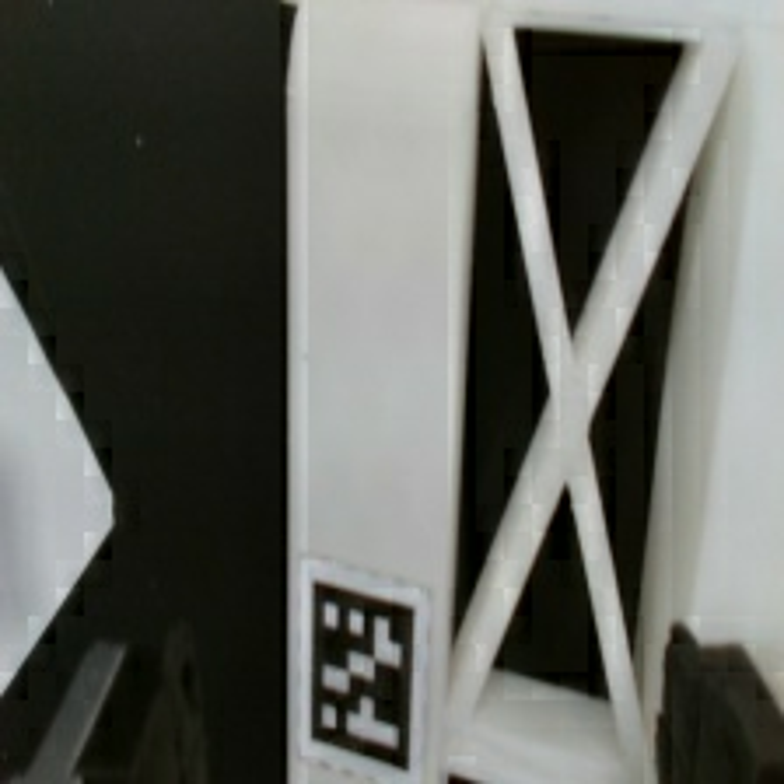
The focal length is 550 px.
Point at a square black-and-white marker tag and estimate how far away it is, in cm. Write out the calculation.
Position in the image: (362, 635)
Opposite edges: (302, 672), (425, 672)
Size in the image = 425 - 302 = 123 px
True size: about 2.5 cm
Distance = focal length * true size / size in the image = 550 * 2.5 / 123 = 11.2 cm
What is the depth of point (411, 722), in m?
0.107
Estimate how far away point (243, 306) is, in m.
0.133
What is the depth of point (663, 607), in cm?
10.9
